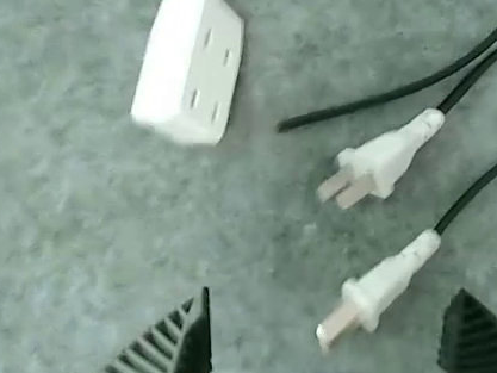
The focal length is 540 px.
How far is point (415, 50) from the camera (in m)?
0.177
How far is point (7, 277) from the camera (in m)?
0.184
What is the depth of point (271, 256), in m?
0.178
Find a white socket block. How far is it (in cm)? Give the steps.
Pixel: (188, 75)
Edge pixels: (147, 49), (237, 71)
Size in pixels = sqrt((237 - 147)^2 + (71 - 49)^2) = 93 px
Real size: about 2.9 cm
Depth = focal length * real size / size in pixels = 540 * 2.9 / 93 = 16.8 cm
